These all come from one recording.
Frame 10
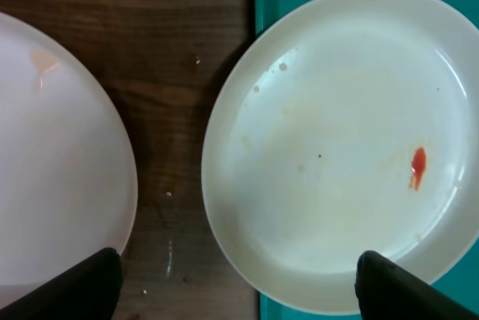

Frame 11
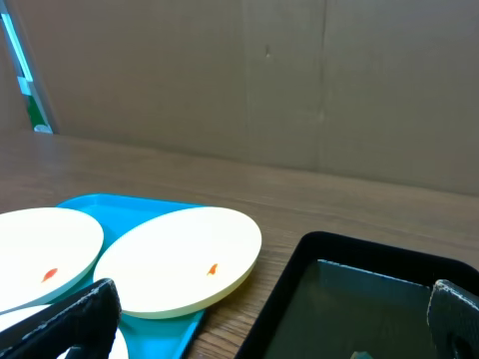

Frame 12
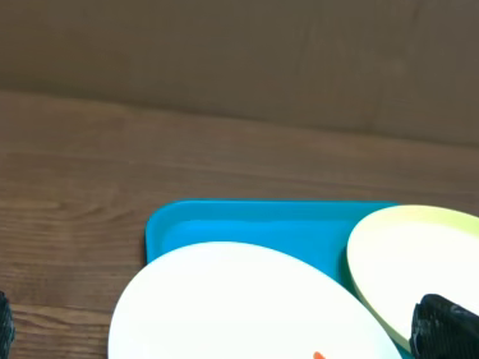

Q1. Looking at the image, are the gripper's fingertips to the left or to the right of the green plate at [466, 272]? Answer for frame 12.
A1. left

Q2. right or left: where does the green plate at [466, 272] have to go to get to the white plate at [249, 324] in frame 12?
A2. left

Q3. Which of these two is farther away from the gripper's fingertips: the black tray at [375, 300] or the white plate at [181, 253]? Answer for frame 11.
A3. the white plate

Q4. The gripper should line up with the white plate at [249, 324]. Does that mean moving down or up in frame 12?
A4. down

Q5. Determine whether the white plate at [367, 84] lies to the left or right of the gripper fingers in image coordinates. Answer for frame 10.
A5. right

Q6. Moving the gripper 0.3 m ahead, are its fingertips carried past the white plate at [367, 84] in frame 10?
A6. yep

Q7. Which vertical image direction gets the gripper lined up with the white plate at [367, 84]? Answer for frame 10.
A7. up

